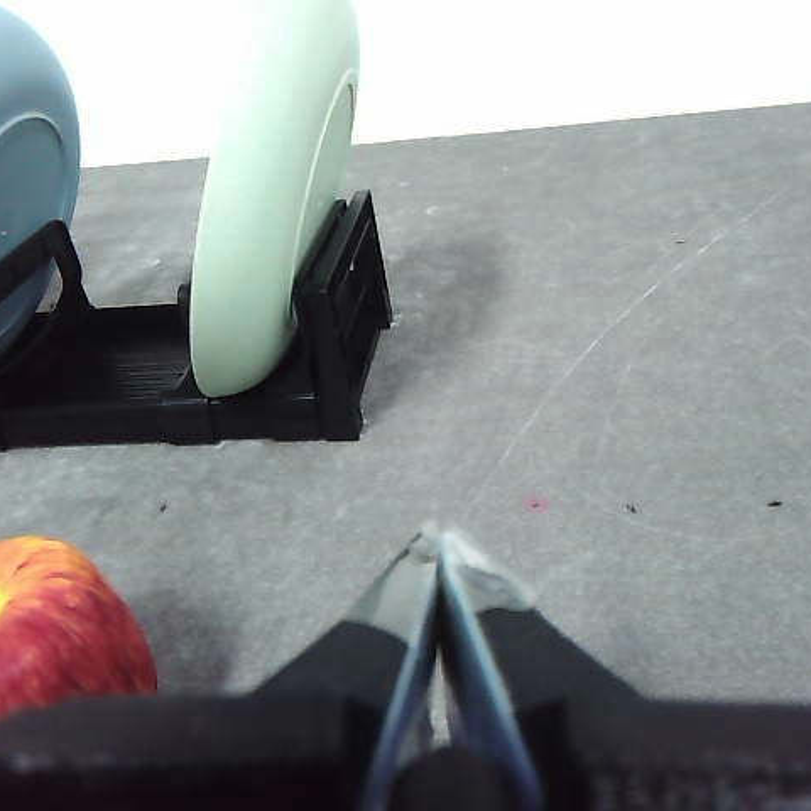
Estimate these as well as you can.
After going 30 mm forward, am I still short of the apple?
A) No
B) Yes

B

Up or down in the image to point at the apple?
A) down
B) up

A

